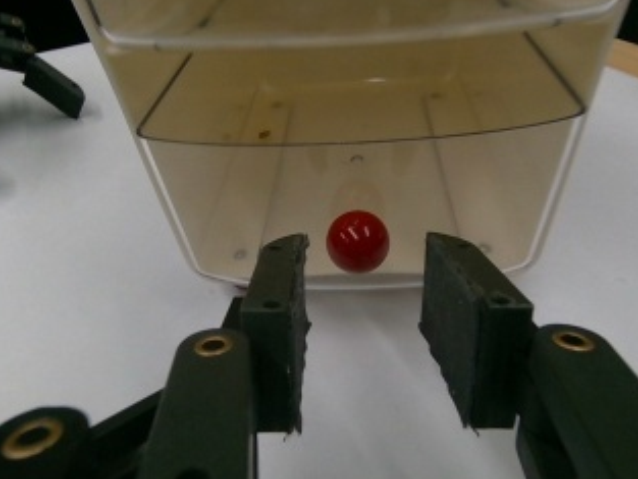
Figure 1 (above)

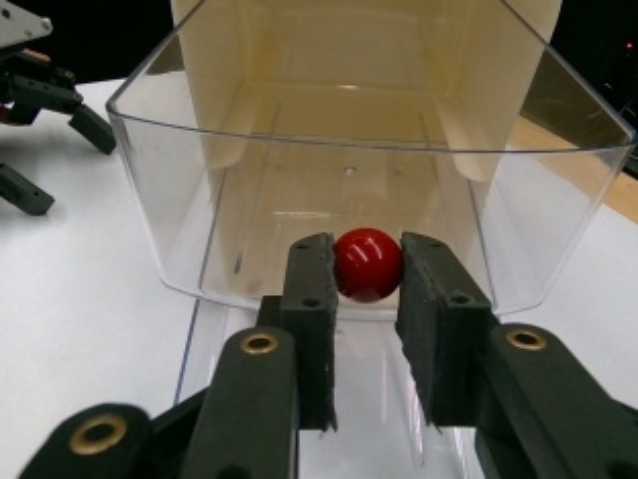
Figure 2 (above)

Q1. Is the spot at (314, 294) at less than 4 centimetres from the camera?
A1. no

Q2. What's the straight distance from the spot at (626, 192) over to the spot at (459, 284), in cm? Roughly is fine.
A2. 43 centimetres

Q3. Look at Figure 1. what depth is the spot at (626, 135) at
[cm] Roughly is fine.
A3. 25 centimetres

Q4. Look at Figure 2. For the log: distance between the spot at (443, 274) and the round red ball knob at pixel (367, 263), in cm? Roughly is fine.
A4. 2 centimetres

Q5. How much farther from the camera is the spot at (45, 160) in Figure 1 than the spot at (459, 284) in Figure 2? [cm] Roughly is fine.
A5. 20 centimetres

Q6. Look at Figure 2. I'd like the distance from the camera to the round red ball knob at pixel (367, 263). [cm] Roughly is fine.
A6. 10 centimetres

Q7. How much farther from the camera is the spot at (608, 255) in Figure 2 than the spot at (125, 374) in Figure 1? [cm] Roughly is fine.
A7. 15 centimetres

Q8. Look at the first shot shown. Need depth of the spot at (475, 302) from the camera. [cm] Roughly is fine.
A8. 7 centimetres

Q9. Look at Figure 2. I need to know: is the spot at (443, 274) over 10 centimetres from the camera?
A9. no

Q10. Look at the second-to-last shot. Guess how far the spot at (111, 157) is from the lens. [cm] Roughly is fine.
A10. 28 centimetres

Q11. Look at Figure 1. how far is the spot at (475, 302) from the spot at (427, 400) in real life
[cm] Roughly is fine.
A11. 9 centimetres

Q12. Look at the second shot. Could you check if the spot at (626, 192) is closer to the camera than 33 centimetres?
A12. no

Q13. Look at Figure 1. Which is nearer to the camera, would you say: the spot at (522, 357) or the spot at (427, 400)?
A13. the spot at (522, 357)

